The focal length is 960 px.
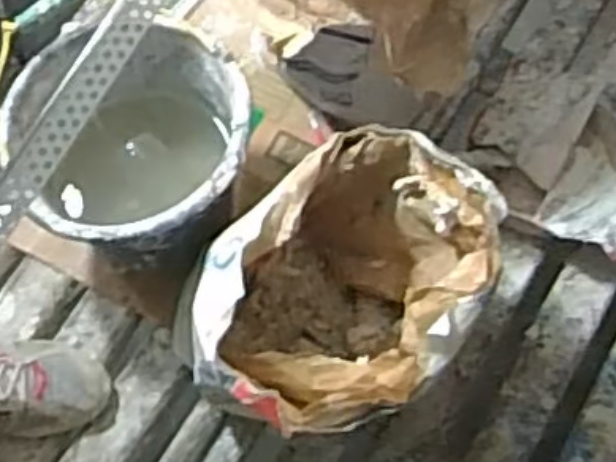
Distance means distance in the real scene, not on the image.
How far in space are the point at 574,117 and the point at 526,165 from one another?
0.092 meters

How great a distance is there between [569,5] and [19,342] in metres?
0.875

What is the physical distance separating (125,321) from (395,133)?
1.397ft

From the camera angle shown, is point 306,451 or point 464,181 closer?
point 464,181

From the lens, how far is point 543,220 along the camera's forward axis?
1.157m

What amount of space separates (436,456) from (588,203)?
353mm

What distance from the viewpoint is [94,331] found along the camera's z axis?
3.920ft

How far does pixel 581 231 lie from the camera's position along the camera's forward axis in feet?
3.781

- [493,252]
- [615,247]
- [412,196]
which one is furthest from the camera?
[615,247]

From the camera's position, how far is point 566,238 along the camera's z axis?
1.153 m

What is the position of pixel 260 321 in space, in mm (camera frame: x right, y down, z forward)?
(-57, 110, 1157)

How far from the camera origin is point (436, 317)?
914 mm

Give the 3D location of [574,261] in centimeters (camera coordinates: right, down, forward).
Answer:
(33.0, 3.8, 120.4)

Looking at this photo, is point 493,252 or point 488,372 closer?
point 493,252

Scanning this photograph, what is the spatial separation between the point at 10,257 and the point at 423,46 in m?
0.598

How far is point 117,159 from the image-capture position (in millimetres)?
1203

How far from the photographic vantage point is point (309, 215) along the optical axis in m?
1.122

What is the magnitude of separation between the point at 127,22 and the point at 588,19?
0.929 m

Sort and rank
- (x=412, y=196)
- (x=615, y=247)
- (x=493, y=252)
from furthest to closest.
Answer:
(x=615, y=247)
(x=412, y=196)
(x=493, y=252)

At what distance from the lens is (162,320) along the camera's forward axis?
1.193m

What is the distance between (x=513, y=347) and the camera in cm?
117.8

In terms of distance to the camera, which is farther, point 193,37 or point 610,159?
point 610,159

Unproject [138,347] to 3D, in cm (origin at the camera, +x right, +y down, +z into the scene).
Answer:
(-20.9, 14.3, 117.9)
